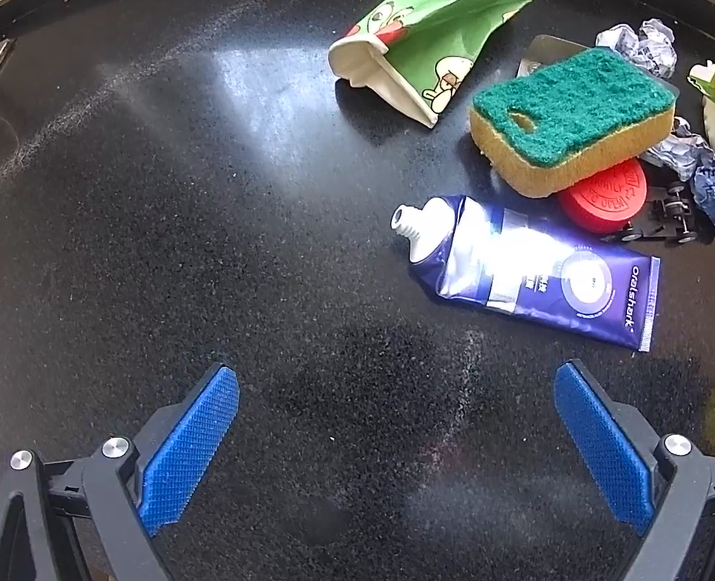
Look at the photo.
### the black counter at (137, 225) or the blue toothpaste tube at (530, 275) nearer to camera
blue toothpaste tube

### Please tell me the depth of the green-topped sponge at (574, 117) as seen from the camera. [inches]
6.9

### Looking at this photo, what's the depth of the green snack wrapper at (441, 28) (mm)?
207

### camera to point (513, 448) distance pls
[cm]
20.6

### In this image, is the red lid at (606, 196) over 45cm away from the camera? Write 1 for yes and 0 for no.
0

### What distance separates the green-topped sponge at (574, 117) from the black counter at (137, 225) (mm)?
293

